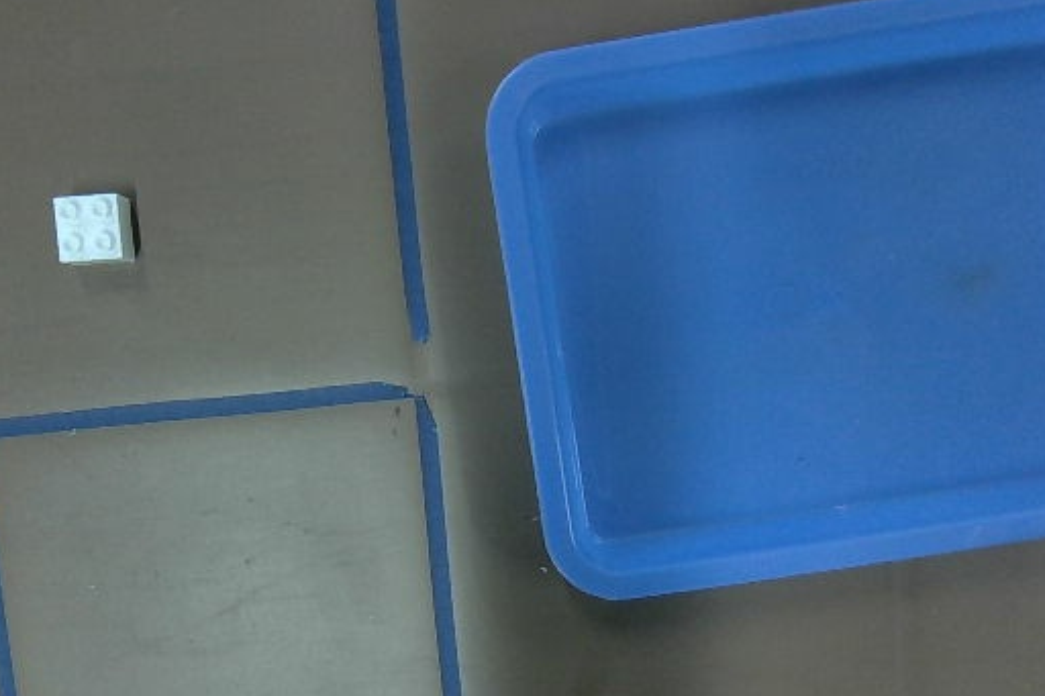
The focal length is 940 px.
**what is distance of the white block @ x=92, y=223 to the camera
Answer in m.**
0.475 m

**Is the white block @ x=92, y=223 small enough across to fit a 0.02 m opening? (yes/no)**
no

